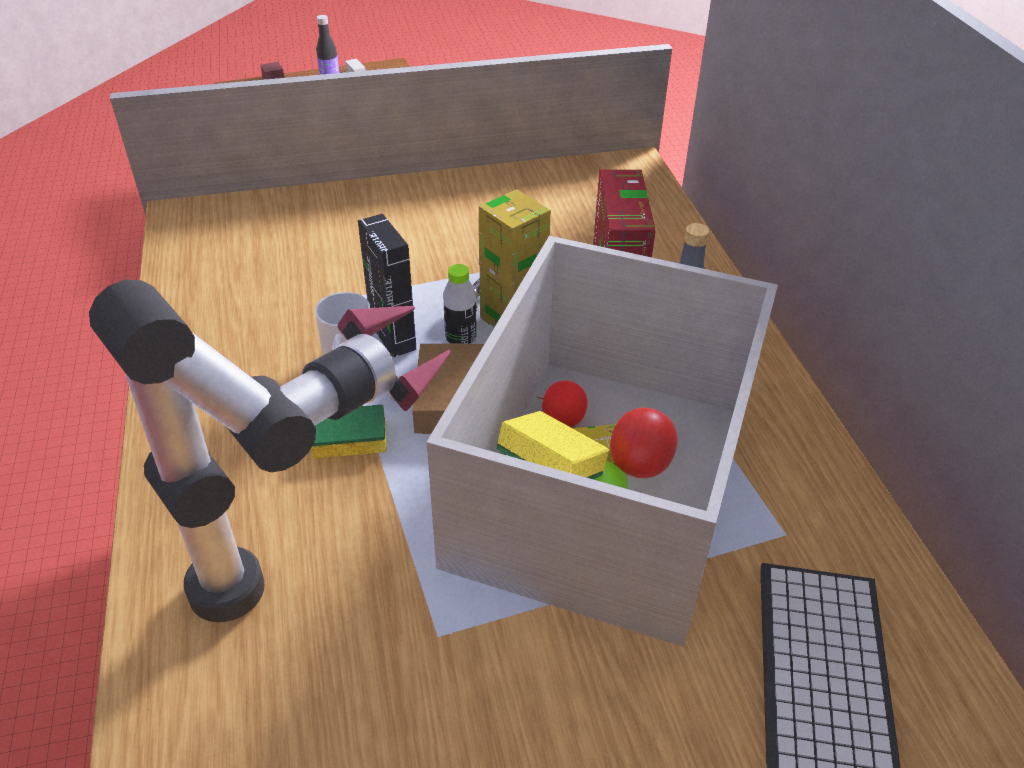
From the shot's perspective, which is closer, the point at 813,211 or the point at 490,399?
the point at 490,399

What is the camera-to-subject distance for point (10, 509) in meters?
2.274

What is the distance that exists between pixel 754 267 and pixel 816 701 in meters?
0.897

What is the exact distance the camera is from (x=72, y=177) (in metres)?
3.398

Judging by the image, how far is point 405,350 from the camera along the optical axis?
138.4 cm

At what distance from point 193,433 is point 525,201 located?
0.623 m

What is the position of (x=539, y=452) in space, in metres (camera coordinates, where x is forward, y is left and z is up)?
(1.004, -0.030, -0.074)

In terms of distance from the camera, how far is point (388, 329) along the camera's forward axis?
135.1cm

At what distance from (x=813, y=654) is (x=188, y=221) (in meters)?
1.241

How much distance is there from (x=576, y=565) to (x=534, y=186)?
92.5 centimetres

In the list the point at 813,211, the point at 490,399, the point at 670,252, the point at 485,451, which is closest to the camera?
the point at 485,451

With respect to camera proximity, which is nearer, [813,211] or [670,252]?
[813,211]

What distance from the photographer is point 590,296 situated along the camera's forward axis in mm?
1259

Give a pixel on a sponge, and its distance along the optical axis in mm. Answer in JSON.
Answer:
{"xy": [352, 434], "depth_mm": 1224}

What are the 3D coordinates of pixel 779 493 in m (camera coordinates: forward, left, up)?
(1.198, -0.345, -0.141)

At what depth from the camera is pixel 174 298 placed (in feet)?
4.856

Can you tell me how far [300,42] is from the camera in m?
4.277

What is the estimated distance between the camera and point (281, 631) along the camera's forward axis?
1.044 meters
